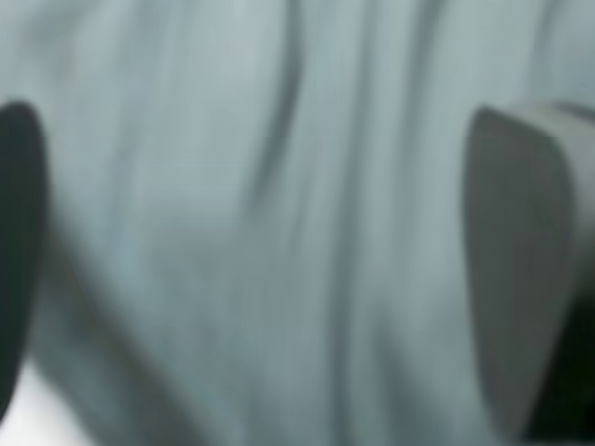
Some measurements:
depth reading for point (216, 292): 281mm
point (399, 37) range from camera: 286mm
depth reading for point (45, 362): 276mm
